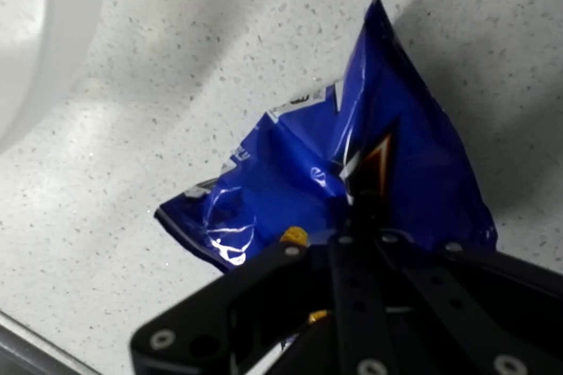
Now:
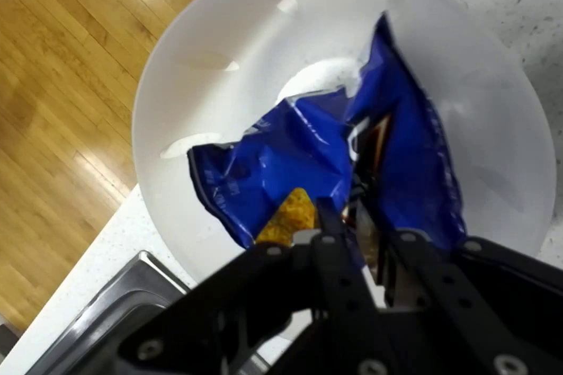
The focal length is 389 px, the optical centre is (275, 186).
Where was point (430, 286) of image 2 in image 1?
on the gripper
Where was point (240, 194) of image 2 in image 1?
moved
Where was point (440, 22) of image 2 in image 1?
out of view
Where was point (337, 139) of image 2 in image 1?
moved
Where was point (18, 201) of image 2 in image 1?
out of view
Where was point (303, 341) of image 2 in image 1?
on the gripper
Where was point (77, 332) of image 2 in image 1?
out of view
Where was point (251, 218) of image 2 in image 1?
moved
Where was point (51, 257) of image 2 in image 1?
out of view
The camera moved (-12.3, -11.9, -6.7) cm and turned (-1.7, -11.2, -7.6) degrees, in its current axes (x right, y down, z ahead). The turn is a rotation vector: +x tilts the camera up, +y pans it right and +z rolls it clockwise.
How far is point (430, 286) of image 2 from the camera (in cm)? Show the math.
Match in image 1: it moves with the camera, so can't triangulate
Depth: about 9.7 cm
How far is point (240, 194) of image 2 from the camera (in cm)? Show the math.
Match in image 1: it moved, so can't triangulate
Depth: about 17.1 cm
